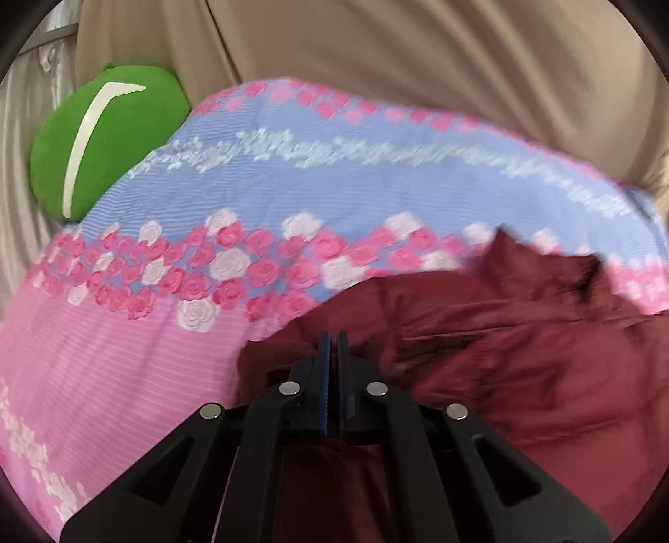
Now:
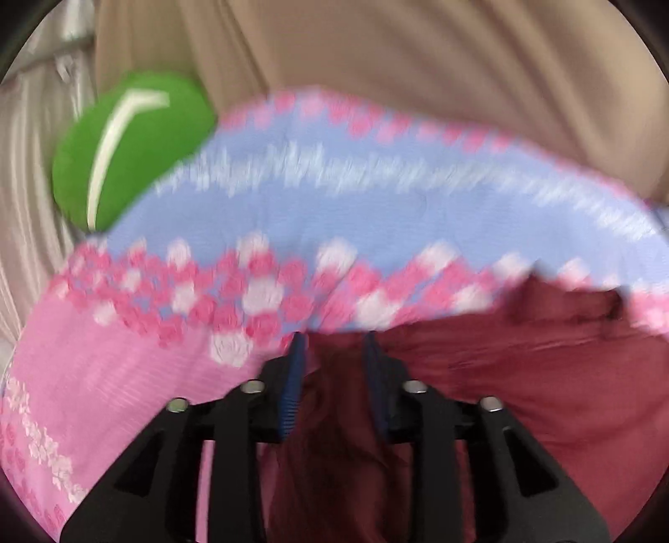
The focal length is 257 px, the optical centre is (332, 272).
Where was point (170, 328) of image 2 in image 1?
[140, 301]
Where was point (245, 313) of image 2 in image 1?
[212, 281]
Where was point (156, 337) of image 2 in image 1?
[126, 311]
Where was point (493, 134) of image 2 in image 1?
[461, 115]
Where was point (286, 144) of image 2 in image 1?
[256, 124]
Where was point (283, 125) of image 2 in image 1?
[254, 108]
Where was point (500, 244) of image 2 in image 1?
[467, 212]
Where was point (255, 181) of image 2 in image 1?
[225, 158]
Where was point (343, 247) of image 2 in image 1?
[310, 217]
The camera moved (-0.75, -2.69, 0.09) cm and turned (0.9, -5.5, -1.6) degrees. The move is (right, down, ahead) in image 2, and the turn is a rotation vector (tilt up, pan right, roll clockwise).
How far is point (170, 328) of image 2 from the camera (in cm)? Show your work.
In image 1: (140, 301)
Lens distortion: too large to triangulate
Depth ≈ 20.0 cm
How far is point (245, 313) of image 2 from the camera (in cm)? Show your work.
In image 1: (212, 281)
Lens distortion: too large to triangulate
Depth ≈ 20.8 cm
